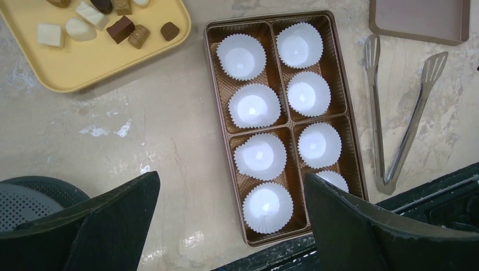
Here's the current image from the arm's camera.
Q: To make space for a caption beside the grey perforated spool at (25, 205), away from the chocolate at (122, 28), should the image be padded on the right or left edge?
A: Left
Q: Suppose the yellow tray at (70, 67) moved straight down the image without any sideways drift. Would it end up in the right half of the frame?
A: No
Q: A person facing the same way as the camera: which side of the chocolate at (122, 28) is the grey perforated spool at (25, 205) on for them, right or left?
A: Left
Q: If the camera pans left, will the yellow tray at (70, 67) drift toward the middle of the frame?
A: Yes
